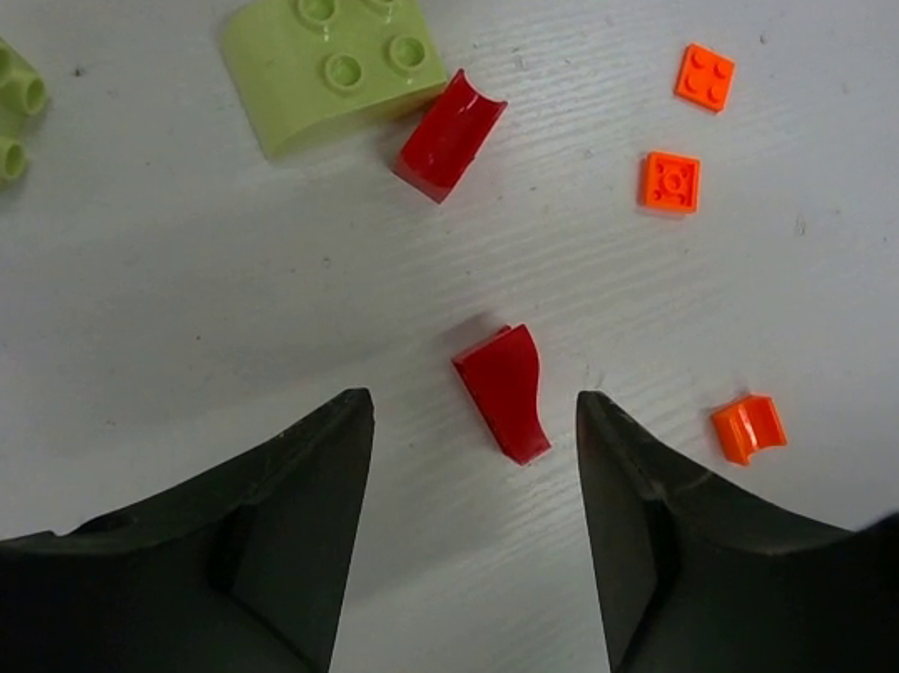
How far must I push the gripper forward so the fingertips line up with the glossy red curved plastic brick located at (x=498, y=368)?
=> 0.017 metres
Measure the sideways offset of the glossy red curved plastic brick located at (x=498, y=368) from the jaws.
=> right: 0.003 metres
